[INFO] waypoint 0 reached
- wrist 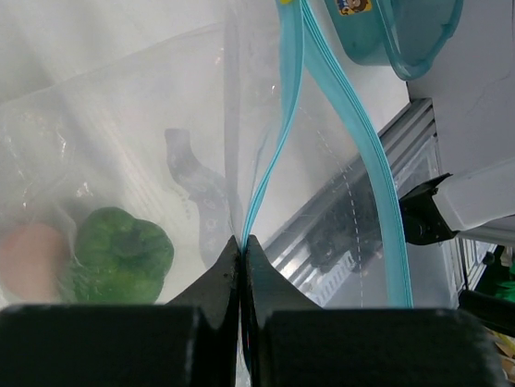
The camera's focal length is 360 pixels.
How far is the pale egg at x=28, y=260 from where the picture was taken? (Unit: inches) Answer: 10.8 inches
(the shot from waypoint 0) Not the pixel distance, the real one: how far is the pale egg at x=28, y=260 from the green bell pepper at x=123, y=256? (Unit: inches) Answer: 3.0 inches
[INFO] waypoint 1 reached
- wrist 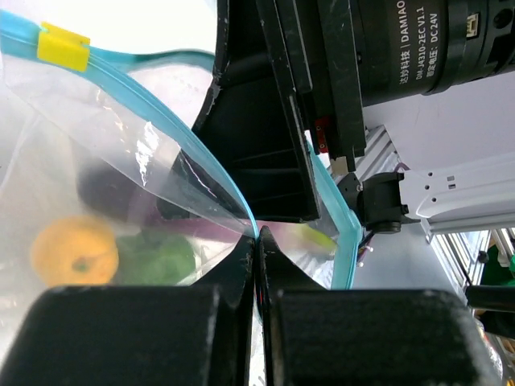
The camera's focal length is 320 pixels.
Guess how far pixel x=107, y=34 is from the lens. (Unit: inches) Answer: 14.7 inches
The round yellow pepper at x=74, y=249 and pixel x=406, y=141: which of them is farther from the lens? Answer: Pixel x=406, y=141
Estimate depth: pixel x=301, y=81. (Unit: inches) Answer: 4.2 inches
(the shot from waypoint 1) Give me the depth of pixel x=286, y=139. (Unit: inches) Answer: 4.9 inches
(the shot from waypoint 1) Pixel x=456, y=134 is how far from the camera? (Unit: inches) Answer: 26.4 inches
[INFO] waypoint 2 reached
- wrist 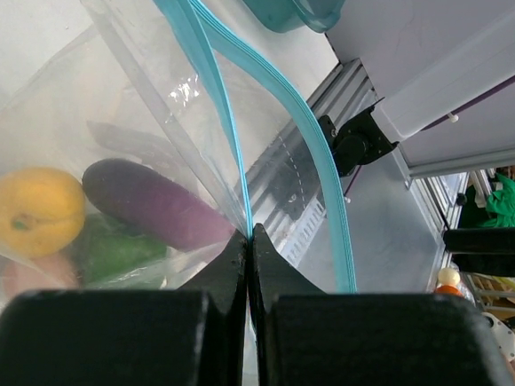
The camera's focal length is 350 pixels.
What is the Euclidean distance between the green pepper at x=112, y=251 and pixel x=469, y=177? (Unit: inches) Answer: 47.9 inches
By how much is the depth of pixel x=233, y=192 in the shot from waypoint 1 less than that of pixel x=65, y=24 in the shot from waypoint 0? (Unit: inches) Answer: 5.0 inches
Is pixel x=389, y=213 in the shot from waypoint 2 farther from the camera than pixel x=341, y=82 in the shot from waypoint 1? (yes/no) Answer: Yes
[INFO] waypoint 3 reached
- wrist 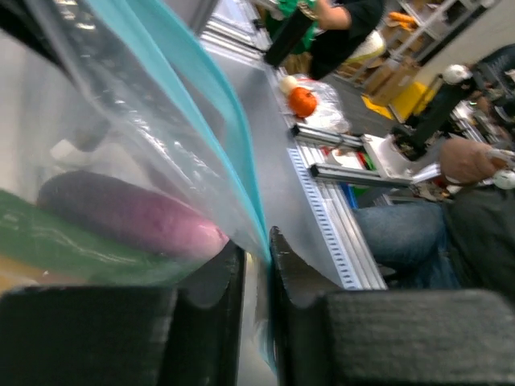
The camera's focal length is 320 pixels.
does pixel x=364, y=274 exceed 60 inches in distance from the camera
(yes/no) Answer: No
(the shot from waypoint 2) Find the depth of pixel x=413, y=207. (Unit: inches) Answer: 31.7 inches
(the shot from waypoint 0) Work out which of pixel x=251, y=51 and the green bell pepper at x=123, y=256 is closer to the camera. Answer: The green bell pepper at x=123, y=256
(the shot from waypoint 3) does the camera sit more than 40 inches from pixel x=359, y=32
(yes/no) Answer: Yes
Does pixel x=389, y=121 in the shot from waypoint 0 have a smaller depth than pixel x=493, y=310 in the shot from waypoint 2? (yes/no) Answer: Yes
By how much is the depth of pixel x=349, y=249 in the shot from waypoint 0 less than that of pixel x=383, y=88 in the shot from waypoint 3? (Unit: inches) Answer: 125.3 inches
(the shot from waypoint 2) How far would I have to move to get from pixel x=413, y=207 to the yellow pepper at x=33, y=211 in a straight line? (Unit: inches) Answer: 29.9 inches
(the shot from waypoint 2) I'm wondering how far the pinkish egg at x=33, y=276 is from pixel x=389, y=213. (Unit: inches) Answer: 25.0 inches
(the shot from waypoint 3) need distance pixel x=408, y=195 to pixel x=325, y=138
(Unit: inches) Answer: 87.2 inches
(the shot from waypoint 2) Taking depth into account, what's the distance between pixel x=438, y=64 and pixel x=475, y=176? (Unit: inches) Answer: 38.1 inches
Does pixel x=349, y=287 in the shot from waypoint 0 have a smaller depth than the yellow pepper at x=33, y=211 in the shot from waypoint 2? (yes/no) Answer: No
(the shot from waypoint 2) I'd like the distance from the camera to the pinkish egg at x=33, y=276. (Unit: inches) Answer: 11.1 inches
